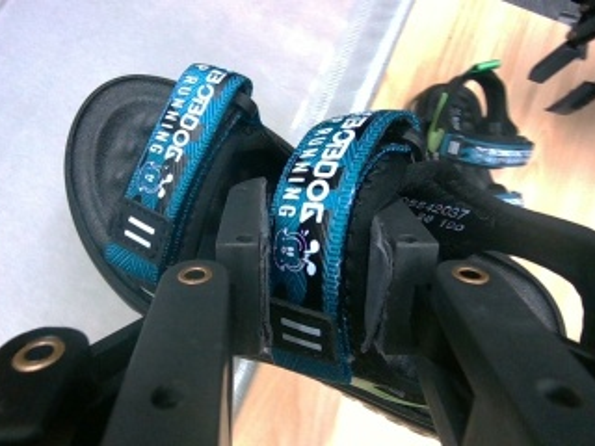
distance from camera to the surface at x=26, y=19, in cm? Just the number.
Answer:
23.5
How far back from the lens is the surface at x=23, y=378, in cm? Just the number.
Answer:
5.5
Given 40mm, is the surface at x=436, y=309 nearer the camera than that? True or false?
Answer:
false
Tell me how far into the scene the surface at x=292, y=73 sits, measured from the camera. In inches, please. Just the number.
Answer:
9.2
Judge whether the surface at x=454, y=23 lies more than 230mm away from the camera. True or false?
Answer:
true
